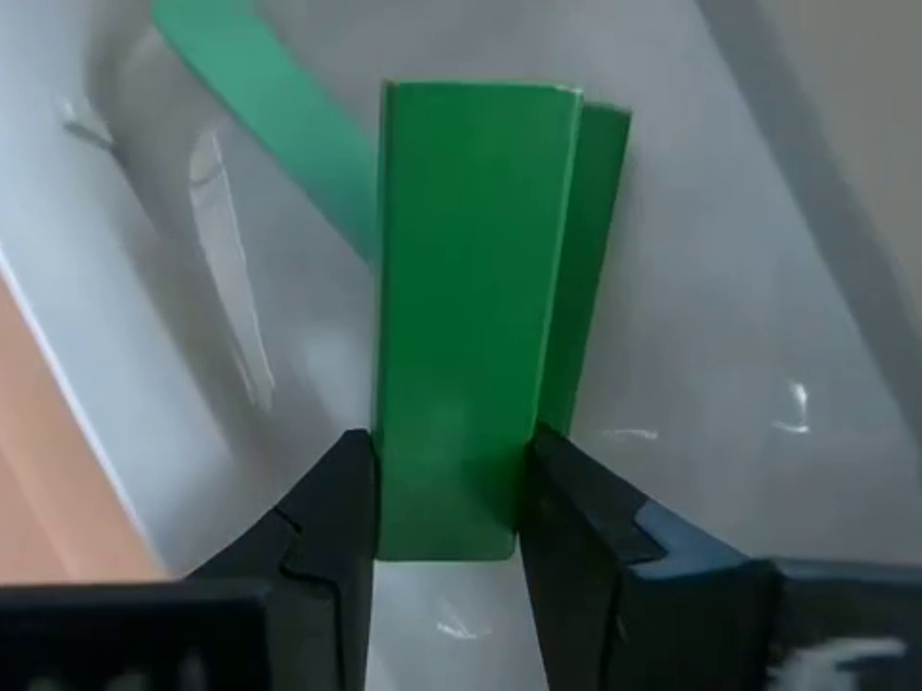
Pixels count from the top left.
[request] What's the green bar near column 477, row 137's width?
[reply] Somewhere near 2.3 cm.
[request] i need the depth for the green bar near column 477, row 137
[reply] Looks like 8.0 cm.
[request] Need the green bar near column 477, row 137's length.
[reply] I'd guess 7.0 cm.
